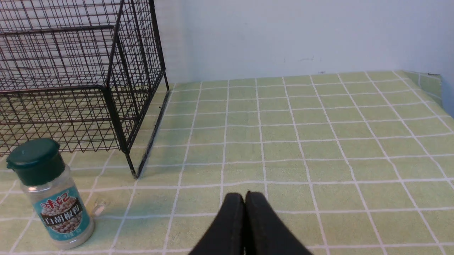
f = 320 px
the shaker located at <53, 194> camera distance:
26.9 centimetres.
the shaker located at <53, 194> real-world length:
10.6 centimetres.
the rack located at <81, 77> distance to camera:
57.0 centimetres.
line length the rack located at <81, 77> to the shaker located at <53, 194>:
35.6 centimetres.
